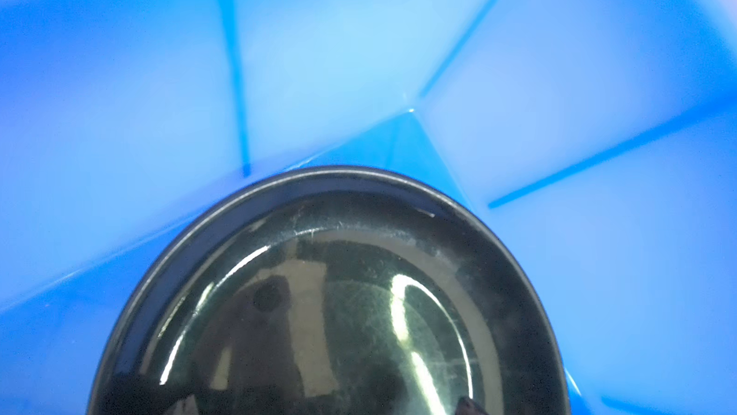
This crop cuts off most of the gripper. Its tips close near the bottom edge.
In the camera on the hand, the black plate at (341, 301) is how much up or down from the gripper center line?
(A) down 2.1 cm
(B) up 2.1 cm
(B) up 2.1 cm
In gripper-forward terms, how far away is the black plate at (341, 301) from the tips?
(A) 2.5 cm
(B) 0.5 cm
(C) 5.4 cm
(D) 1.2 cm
(A) 2.5 cm
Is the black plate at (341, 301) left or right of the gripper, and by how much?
right 0.5 cm
